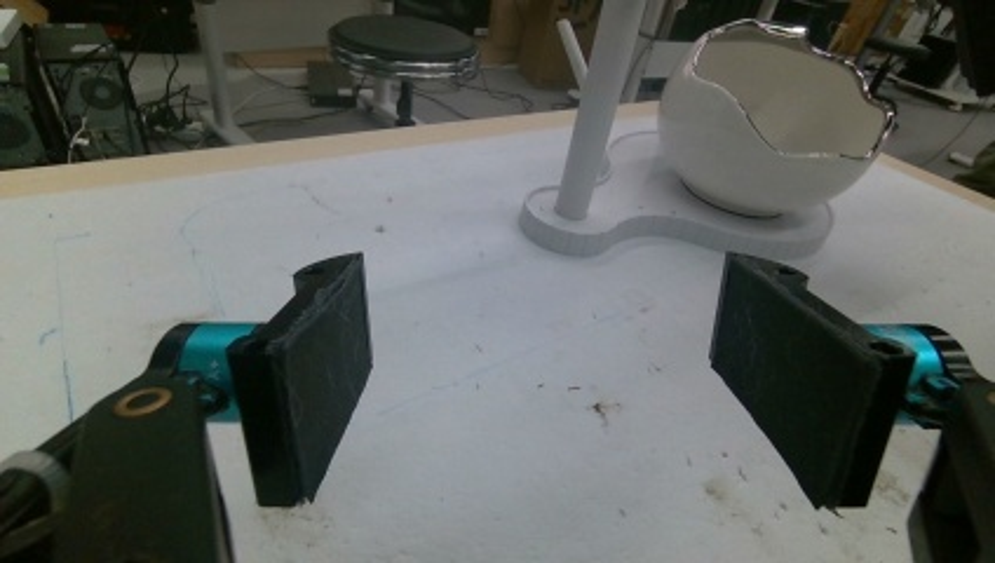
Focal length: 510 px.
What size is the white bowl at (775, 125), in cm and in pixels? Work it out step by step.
Real size ~ 12.3 cm
Opposite edges: (683, 62), (849, 186)
Size in the image = sqrt((849 - 683)**2 + (186 - 62)**2) = 207 px
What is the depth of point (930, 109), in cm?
345.5
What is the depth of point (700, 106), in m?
0.303
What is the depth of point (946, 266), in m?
0.360
